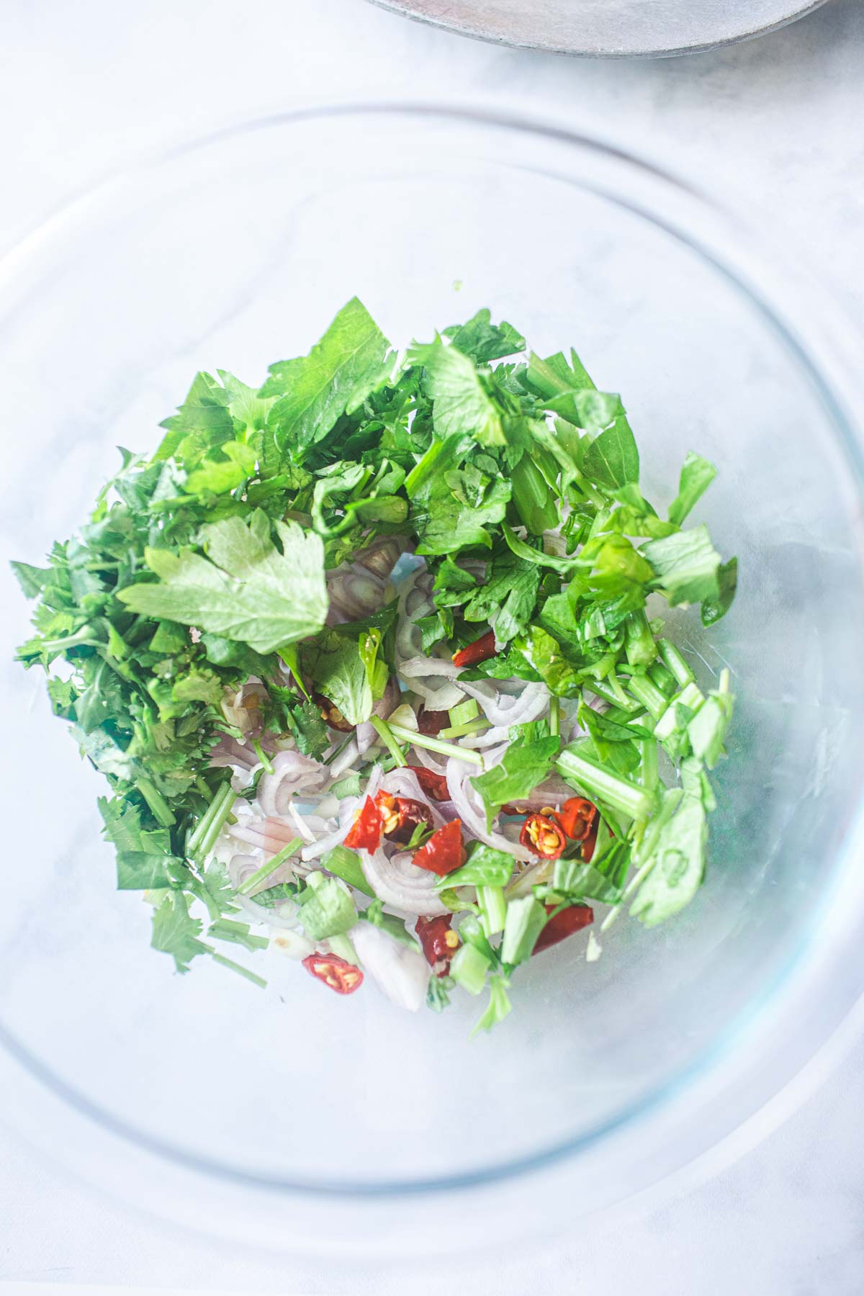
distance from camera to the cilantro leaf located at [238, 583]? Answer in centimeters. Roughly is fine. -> 31 cm.
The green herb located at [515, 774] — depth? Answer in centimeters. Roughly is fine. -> 34 cm.
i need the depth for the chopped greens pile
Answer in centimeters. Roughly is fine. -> 35 cm.
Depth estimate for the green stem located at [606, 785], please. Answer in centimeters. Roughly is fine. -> 33 cm.
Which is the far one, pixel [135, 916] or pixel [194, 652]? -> Pixel [135, 916].
